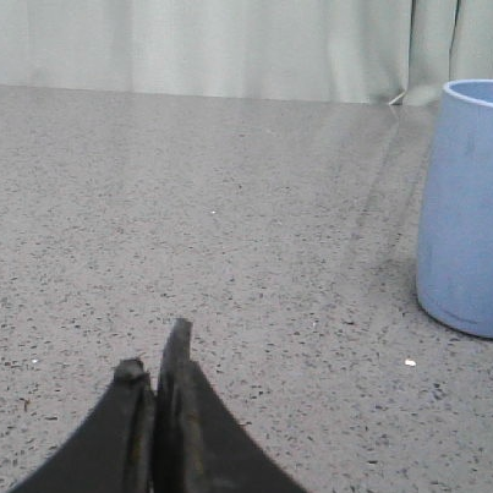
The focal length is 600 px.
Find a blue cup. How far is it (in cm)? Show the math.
Pixel: (486, 247)
Endpoints: (486, 80), (486, 337)
Apparent span = 337 − 80 = 257 px
True span ≈ 12.1 cm
Depth = focal length × true span / apparent span = 600 × 12.1 / 257 = 28.2 cm
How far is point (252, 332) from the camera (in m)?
0.276
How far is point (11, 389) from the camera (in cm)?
23.2
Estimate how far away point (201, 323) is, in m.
0.280
